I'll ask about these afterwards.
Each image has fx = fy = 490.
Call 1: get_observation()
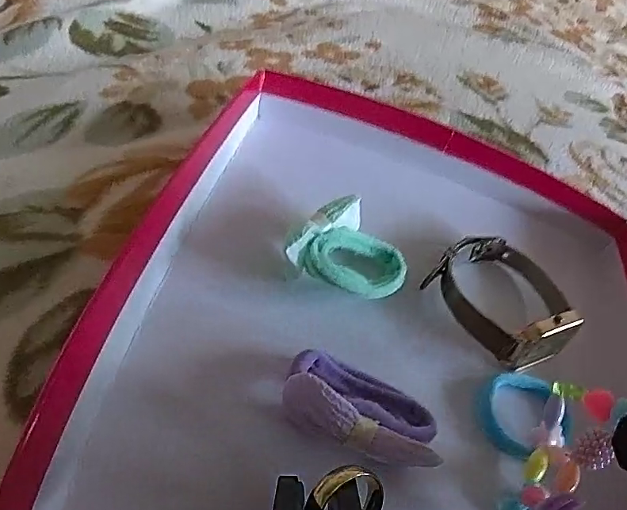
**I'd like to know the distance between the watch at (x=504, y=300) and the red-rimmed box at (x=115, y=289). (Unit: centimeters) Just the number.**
15

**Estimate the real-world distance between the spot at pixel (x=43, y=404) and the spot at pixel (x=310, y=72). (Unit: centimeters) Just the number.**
25

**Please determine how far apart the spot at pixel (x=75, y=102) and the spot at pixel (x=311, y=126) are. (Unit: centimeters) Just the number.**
13

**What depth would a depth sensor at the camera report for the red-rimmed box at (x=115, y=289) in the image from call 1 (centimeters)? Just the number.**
14

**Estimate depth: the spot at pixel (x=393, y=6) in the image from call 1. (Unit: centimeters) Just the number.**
37

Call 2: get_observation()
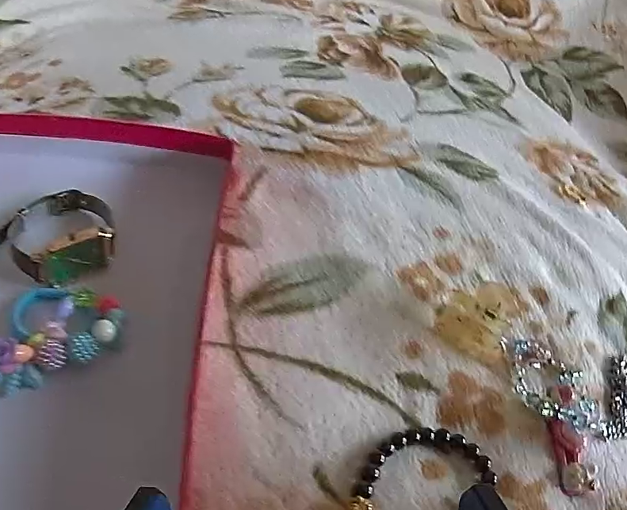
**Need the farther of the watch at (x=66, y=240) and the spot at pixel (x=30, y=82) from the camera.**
spot at pixel (x=30, y=82)

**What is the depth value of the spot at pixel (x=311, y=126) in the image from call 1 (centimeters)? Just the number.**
25

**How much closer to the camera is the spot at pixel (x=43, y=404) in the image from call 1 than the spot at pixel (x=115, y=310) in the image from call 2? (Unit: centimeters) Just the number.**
9

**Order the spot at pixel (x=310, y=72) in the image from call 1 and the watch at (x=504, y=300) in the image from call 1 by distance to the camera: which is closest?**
watch at (x=504, y=300) in the image from call 1

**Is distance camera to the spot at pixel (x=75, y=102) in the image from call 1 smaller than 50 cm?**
yes

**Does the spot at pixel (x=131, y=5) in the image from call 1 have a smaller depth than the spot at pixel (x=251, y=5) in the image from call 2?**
yes

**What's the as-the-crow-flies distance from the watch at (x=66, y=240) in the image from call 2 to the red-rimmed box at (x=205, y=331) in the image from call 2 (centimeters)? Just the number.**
8

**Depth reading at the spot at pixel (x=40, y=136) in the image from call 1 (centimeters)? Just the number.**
22

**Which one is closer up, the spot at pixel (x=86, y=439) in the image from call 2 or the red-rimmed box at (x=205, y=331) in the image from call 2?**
spot at pixel (x=86, y=439) in the image from call 2

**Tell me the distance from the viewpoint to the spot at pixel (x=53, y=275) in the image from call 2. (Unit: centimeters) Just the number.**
21

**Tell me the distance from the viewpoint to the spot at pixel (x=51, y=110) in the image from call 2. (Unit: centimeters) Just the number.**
31

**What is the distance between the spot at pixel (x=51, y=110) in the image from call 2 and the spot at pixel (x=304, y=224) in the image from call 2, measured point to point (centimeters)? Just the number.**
21

